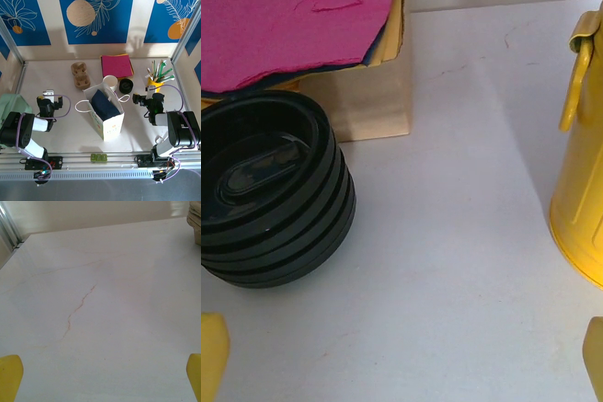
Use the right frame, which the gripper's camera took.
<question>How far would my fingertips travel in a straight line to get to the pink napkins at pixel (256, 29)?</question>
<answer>It measures 26.0 cm.</answer>
